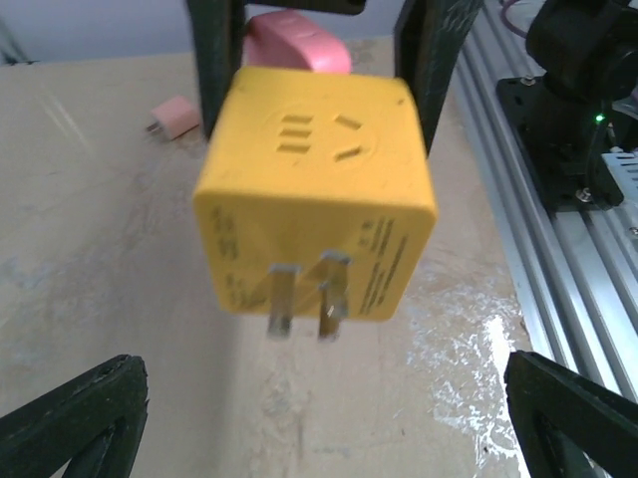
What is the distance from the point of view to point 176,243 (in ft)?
1.239

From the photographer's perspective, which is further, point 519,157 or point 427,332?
point 519,157

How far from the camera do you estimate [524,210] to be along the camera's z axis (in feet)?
1.237

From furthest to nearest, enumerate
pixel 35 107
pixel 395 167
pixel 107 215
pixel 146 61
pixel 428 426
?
pixel 146 61 → pixel 35 107 → pixel 107 215 → pixel 428 426 → pixel 395 167

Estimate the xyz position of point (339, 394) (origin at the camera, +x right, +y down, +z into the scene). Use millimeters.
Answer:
(14, 114, 287)

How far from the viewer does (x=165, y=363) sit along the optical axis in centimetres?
31.0

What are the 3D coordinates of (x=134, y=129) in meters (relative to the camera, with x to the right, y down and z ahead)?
(-0.233, -0.138, 0.483)

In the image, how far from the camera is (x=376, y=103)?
0.116 metres

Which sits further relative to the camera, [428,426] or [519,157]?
[519,157]

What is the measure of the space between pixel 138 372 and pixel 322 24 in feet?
2.098

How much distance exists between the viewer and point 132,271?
1.190 feet

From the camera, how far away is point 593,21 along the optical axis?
29.3 cm

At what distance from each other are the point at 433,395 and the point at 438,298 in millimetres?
79

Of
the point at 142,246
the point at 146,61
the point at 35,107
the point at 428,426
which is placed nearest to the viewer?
the point at 428,426

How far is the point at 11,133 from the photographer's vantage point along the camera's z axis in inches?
19.64

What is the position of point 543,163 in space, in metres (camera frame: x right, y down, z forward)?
(0.225, -0.077, 0.389)

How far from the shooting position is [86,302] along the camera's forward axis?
34.8 centimetres

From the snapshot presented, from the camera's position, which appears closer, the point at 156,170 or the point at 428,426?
the point at 428,426

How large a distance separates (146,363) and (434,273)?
0.251m

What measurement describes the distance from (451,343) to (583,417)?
249 millimetres

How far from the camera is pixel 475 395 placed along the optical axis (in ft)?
0.917

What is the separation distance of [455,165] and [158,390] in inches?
13.71

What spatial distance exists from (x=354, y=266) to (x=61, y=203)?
430 millimetres
